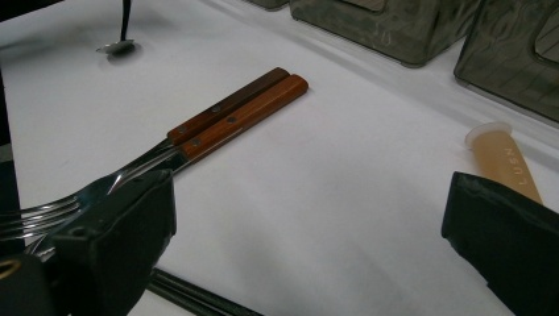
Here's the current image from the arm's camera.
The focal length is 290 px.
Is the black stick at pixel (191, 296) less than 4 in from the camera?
No
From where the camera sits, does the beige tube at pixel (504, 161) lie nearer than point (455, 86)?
Yes
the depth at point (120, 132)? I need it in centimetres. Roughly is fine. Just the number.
21
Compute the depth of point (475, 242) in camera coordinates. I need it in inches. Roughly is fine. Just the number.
3
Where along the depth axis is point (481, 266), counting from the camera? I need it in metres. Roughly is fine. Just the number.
0.07
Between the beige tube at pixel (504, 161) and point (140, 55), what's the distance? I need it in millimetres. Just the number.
310
